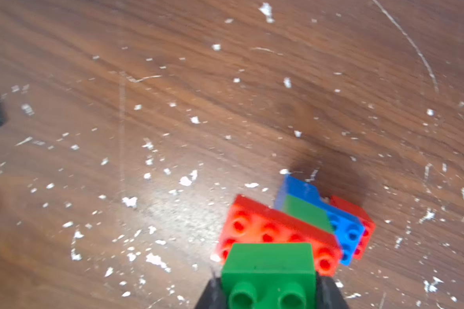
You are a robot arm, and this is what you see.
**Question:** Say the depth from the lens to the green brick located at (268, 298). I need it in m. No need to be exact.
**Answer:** 0.08 meters

